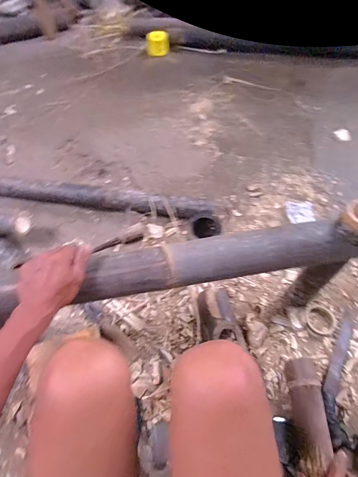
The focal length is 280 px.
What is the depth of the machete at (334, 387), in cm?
69.0
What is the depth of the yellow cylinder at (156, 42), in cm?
136.9
